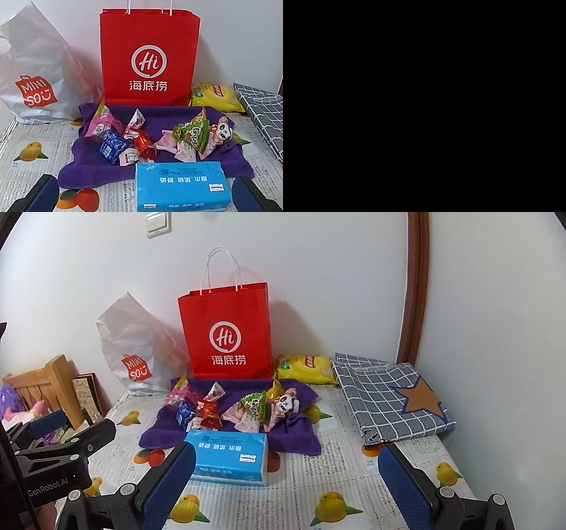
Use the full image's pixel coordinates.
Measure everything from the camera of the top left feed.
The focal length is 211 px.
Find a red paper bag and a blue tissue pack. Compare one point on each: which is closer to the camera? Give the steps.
Red paper bag: at (149, 57), depth ≈ 48.2 cm
Blue tissue pack: at (180, 189), depth ≈ 31.0 cm
Comparison: 31.0 < 48.2
Closer: blue tissue pack
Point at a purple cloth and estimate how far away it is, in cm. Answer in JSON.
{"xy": [81, 173], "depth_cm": 36.0}
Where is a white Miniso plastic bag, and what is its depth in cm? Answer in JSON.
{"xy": [29, 71], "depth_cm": 40.3}
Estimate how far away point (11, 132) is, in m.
0.484
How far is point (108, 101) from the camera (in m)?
0.545
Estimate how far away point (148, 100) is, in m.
0.548
